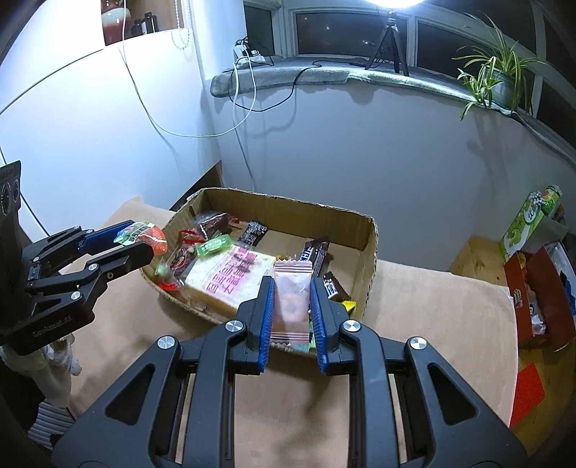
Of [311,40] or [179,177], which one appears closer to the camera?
[179,177]

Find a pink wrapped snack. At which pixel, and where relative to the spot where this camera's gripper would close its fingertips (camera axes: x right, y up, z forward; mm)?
[291,298], offset (0, -3, -11)

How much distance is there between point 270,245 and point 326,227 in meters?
0.082

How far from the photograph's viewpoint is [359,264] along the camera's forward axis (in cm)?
27.2

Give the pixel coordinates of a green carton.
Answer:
(529, 219)

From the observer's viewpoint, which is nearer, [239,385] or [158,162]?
[239,385]

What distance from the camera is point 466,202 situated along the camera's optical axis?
0.524 meters

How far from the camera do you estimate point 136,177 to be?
467mm

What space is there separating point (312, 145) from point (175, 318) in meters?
0.565

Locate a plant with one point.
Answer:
(492, 81)

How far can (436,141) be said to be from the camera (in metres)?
0.458

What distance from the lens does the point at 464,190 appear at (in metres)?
0.506

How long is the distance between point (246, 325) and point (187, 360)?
28 millimetres

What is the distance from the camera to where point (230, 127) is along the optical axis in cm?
67.4

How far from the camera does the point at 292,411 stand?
0.165 m

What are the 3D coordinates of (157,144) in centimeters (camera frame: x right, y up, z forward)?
(-36.5, 23.0, 50.3)

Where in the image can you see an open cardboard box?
(370, 252)

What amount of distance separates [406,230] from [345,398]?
0.645 metres

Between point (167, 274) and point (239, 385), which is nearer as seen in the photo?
point (239, 385)

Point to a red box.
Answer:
(529, 288)

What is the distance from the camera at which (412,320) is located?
0.219 meters

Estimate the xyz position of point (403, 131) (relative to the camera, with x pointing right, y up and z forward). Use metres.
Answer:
(0.296, 0.250, 0.485)
